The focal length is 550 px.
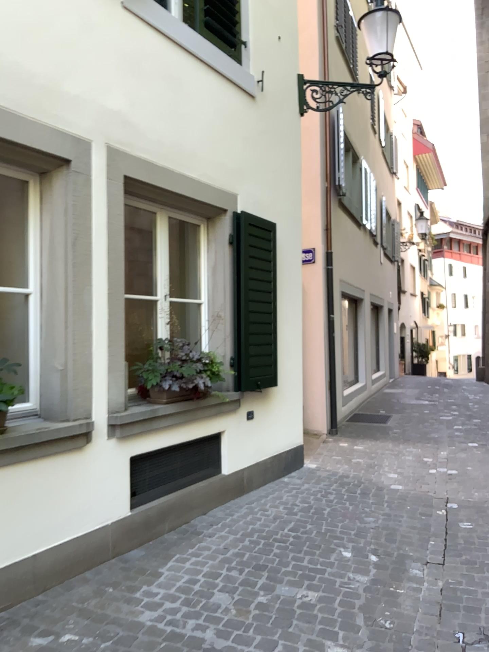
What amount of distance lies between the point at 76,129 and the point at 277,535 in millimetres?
2927

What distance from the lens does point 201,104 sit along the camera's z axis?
429 centimetres

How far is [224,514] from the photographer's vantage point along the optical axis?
4121 millimetres

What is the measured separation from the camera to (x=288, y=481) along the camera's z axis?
4973 millimetres

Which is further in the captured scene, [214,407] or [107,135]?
[214,407]

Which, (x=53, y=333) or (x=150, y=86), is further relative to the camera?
(x=150, y=86)

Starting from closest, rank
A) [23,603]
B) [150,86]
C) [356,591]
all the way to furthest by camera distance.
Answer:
1. [23,603]
2. [356,591]
3. [150,86]

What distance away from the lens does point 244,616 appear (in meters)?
2.76

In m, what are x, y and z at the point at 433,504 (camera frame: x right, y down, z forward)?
(1.54, 1.48, 4.49)

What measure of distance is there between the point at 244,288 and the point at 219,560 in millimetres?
2154

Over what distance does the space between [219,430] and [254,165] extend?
7.81 ft

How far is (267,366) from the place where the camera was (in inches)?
192

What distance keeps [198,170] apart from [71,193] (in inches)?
49.7

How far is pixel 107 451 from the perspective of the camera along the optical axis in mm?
3418

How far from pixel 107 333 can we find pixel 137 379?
1.64ft

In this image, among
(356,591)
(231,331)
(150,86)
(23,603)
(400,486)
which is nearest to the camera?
(23,603)

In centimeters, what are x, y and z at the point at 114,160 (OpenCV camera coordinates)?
(-84, -105, 350)

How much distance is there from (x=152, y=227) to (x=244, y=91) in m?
1.68

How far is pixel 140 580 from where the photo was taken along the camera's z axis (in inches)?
122

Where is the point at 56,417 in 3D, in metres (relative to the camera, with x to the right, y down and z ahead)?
(-1.10, 0.54, 3.18)

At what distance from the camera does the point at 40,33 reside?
2990 mm

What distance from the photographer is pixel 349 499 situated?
4.56 metres

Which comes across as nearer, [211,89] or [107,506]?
[107,506]
